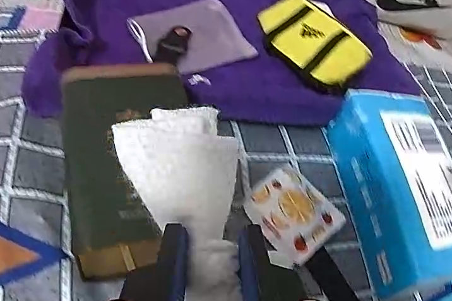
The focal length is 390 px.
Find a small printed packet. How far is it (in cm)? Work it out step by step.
Pixel: (293, 211)
Edges: (262, 182), (322, 245)
Size in pixels = sqrt((322 - 262)^2 + (245 - 182)^2) = 87 px
Real size ≈ 6.4 cm
Depth = focal length * real size / size in pixels = 390 * 6.4 / 87 = 28.7 cm
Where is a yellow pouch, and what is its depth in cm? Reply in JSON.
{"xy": [312, 44], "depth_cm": 34.4}
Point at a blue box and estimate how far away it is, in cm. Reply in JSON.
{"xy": [407, 186], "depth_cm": 24.6}
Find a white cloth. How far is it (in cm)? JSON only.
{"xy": [183, 167], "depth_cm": 14.4}
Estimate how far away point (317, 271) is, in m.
0.255
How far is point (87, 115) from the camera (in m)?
0.214
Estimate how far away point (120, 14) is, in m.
0.364
